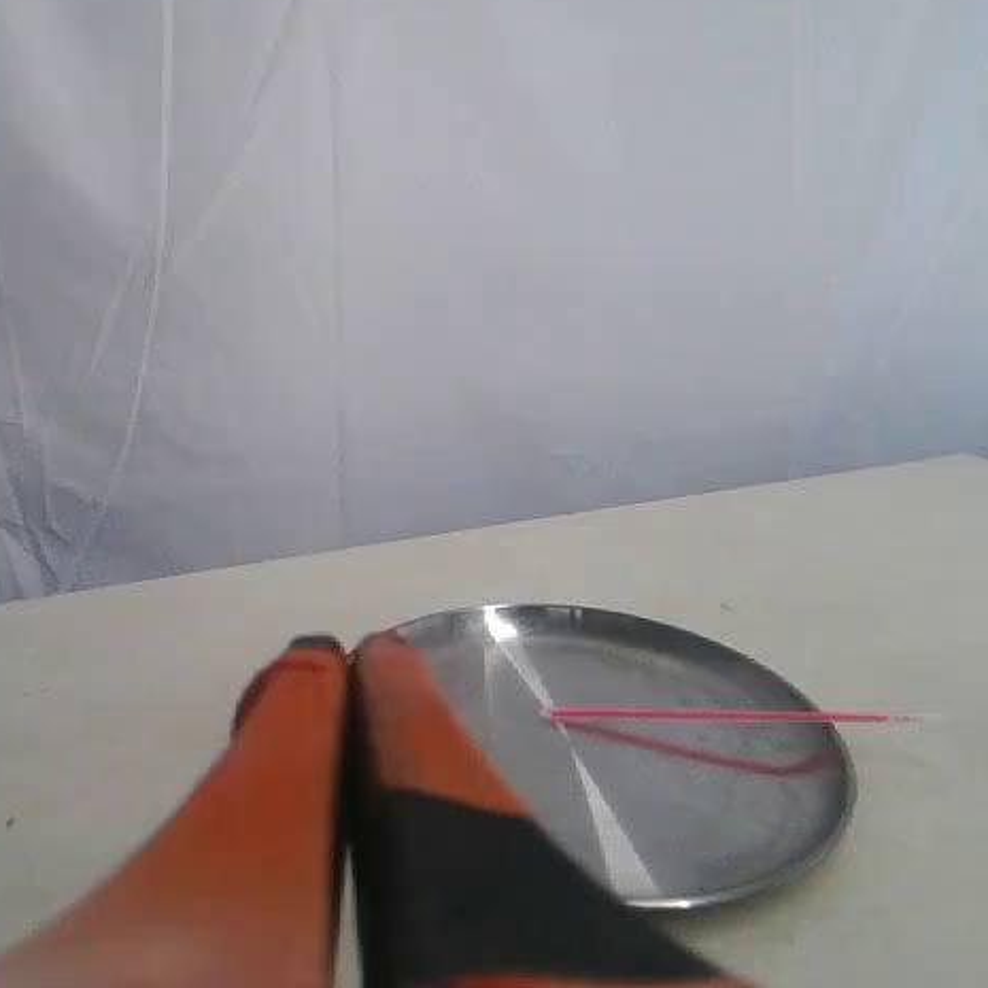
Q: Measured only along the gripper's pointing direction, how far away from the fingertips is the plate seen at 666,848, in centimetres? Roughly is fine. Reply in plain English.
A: Measured along the approach axis, the fingertips are short of the plate seen at 666,848 by 27 centimetres.
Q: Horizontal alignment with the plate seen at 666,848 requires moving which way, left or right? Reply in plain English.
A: The plate seen at 666,848 is positioned to the gripper's right.
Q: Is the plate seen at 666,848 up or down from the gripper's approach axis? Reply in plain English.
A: To aim directly at the plate seen at 666,848, the end effector must shift, in its own frame, down.
